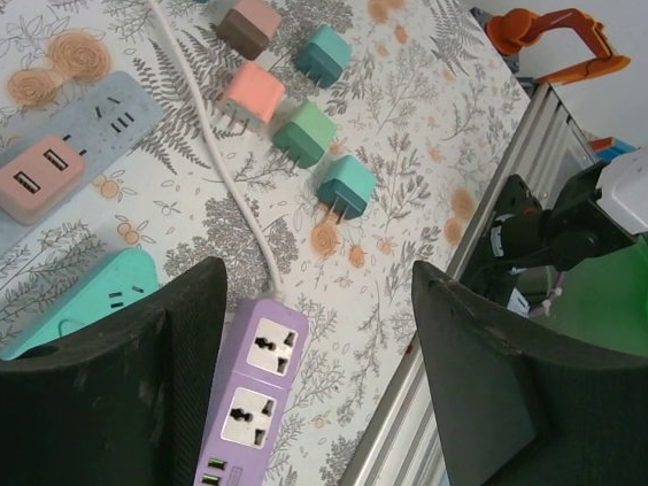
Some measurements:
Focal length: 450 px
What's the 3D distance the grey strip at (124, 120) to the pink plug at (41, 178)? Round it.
9 cm.
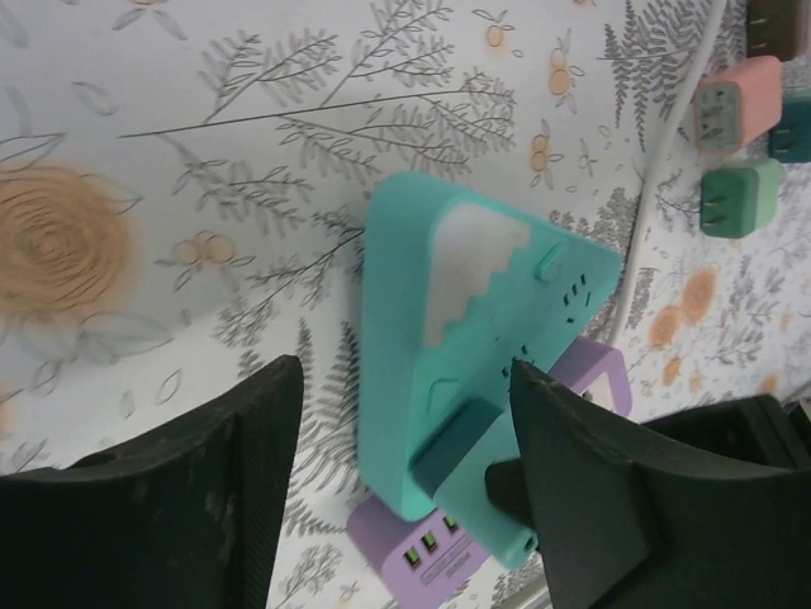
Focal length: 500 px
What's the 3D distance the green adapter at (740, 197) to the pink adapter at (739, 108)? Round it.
5 cm.
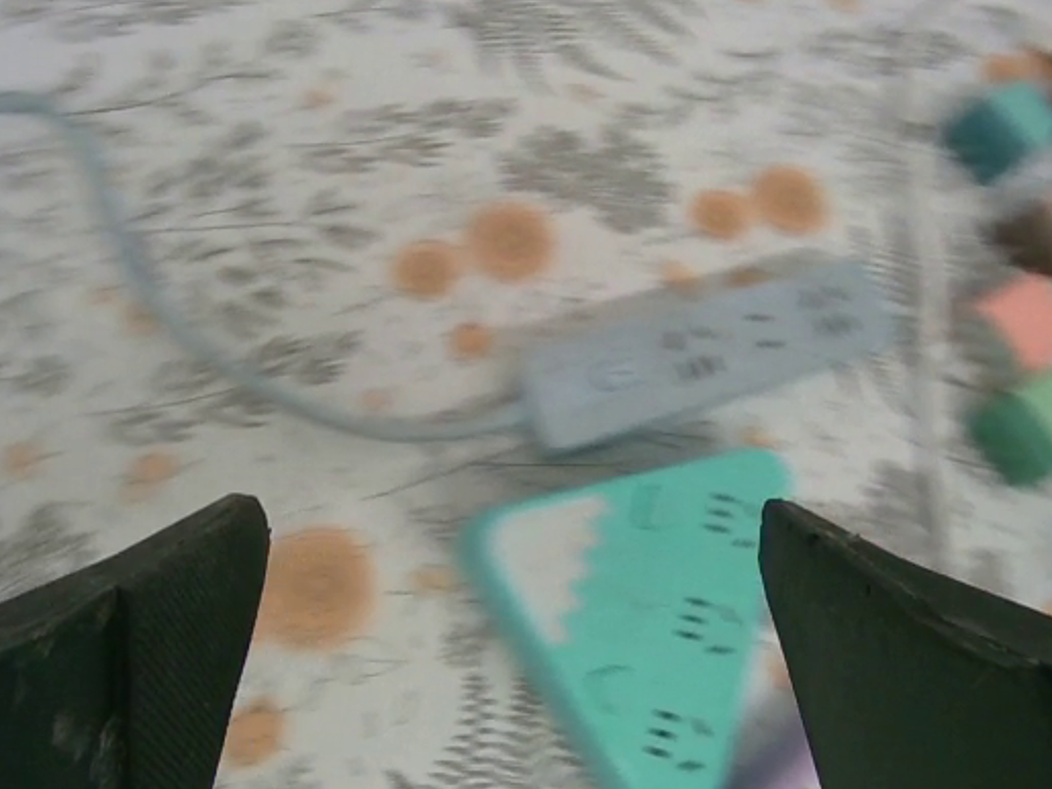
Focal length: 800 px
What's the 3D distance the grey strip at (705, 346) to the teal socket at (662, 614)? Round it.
11 cm.
